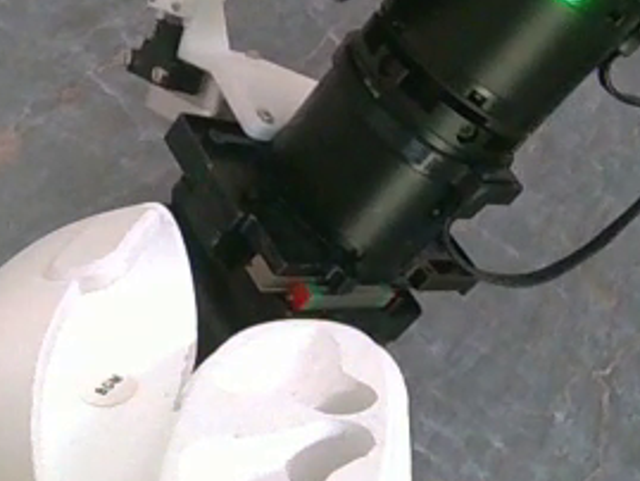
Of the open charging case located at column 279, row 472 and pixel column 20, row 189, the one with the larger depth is pixel column 20, row 189.
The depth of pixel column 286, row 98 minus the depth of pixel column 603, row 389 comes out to -11.3 centimetres.
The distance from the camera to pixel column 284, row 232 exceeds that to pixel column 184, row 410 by 18.0 centimetres.
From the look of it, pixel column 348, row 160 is 26.0 centimetres from the camera.
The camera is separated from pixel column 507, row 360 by 41.1 centimetres.
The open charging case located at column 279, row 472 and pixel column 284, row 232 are 18.5 centimetres apart.
